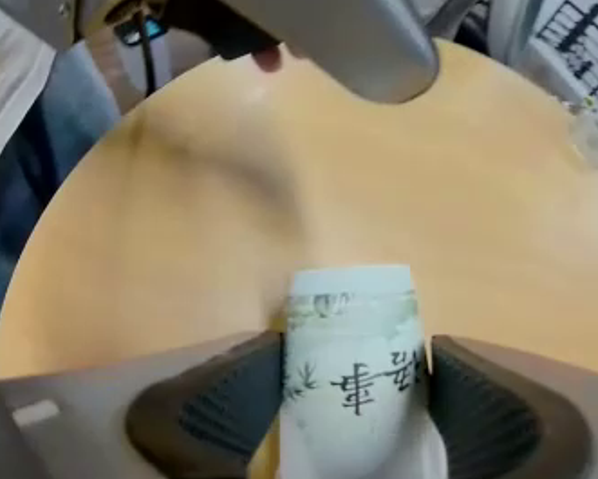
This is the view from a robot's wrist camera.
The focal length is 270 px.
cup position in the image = <349, 356>
